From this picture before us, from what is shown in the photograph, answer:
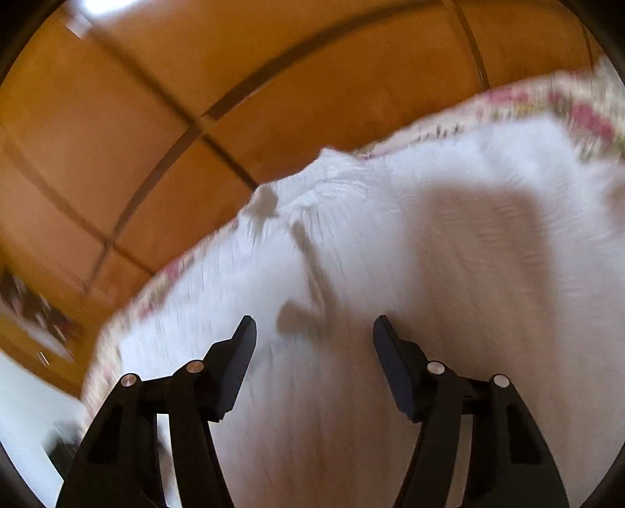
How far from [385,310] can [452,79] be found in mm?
321

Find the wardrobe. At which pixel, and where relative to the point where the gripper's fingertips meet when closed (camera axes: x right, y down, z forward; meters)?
(156, 98), offset (-0.215, -0.261, 0.090)

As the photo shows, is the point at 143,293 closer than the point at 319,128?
No

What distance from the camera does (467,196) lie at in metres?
0.133

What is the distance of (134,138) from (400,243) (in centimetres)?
39.3

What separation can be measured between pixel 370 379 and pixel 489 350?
0.061 meters

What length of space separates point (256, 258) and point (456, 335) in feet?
0.522

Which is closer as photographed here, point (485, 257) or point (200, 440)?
point (200, 440)

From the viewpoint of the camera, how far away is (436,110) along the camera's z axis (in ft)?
0.822

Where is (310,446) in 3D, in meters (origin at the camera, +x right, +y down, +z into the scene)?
(-0.001, 0.096, 0.098)

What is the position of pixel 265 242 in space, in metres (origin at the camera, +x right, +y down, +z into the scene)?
(-0.039, -0.016, 0.200)

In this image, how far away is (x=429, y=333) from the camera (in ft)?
0.344

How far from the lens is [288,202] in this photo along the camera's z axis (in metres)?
0.212

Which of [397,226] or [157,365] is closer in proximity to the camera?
[397,226]

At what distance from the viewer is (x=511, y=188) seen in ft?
0.379

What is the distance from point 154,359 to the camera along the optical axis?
7.90 inches

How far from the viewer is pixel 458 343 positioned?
9.5 cm

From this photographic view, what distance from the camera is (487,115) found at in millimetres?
158

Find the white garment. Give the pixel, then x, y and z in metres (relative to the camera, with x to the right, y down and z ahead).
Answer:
(430, 254), at (0.068, -0.004, 0.127)
